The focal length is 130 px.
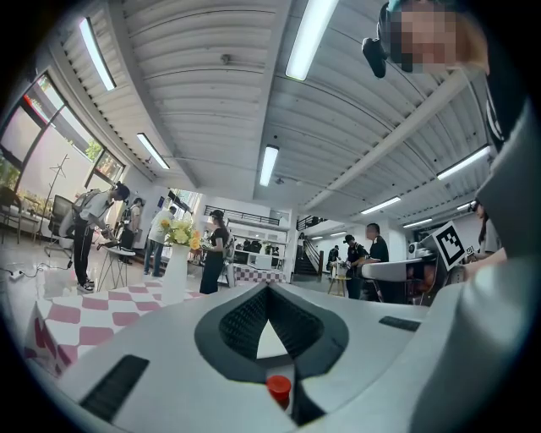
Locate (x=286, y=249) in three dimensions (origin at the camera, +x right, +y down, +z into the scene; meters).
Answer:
(0.480, 1.058, 3.944)

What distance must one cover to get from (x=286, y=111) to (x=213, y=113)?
1.154 metres

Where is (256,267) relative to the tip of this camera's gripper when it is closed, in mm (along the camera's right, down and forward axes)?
(-271, 833, 2002)

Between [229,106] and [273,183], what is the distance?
220.7cm

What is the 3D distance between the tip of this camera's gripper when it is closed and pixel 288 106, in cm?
207.7

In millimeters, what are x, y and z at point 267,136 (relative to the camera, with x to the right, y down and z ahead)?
(-73, -1389, 2007)

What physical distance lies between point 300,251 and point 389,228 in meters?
3.712

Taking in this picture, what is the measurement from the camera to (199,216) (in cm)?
458.6

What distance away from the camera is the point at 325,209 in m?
4.535

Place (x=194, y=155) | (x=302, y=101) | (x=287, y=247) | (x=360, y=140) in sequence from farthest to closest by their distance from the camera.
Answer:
(x=287, y=247)
(x=194, y=155)
(x=360, y=140)
(x=302, y=101)

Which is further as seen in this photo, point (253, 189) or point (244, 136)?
point (253, 189)

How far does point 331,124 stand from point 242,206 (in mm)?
3962

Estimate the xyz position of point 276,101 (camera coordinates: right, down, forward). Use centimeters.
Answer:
(6.9, -156.5, 139.8)

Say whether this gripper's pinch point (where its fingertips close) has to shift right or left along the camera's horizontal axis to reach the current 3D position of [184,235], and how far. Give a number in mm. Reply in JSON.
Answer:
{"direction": "left", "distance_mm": 336}

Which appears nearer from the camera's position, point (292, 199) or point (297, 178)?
point (297, 178)

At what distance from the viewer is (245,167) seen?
9.243ft

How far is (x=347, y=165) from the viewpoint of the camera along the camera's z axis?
2322mm

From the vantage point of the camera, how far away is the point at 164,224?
41.3cm

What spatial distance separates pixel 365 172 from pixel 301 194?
1.885 m

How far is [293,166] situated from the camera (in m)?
2.671

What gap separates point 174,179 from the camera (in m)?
3.691

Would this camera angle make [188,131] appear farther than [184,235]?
Yes

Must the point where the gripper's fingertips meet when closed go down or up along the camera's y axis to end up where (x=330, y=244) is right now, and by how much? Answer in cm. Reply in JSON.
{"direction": "down", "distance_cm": 111.6}

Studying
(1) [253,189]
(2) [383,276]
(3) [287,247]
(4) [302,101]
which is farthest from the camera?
(3) [287,247]

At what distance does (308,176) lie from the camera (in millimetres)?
2940

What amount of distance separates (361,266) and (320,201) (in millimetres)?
3843

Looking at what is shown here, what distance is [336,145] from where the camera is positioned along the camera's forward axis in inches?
75.50
